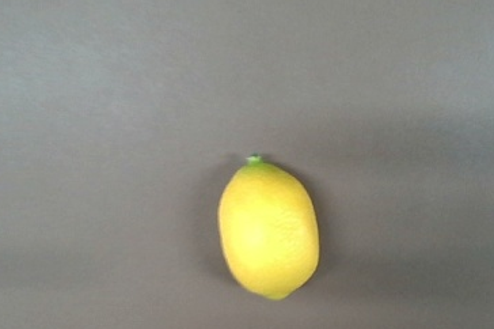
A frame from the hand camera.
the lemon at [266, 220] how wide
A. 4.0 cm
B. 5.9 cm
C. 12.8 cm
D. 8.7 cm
B.
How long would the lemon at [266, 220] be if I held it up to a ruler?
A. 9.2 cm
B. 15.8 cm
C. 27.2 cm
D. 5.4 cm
A.
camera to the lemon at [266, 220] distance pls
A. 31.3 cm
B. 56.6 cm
A.
